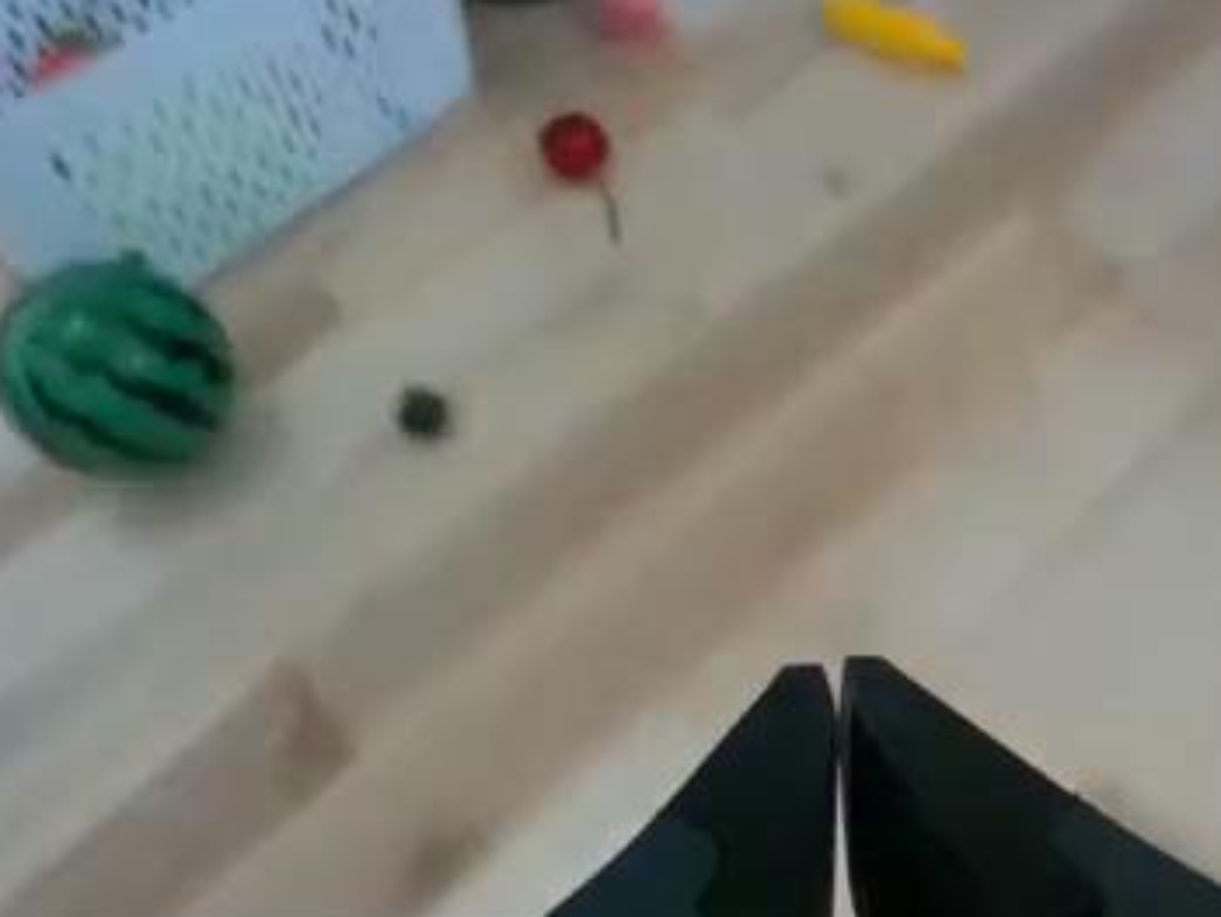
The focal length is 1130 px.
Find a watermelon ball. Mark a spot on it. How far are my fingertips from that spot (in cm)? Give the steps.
Where the fingertips would meet: pixel (828, 710), depth ~ 11.0 cm
Watermelon ball: pixel (109, 350), depth ~ 29.5 cm
Ahead = object depth - fingertip depth = 29.5 - 11.0 = 18.5 cm
Right of the fingertips ~ -17.1 cm
Down from the fingertips ~ -6.2 cm
Straight-line distance = sqrt(ahead**2 + right**2 + down**2) = sqrt(18.5**2 + (-17.1)**2 + (-6.2)**2) = 25.9 cm
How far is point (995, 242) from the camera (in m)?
0.363
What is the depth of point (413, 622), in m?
0.303
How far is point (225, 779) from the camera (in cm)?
28.2
